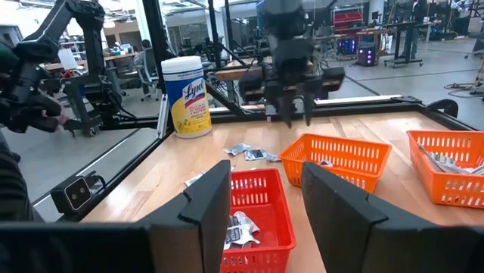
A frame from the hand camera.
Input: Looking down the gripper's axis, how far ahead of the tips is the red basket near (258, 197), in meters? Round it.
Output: 0.23 meters
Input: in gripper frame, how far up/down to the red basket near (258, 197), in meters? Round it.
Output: down by 0.17 meters
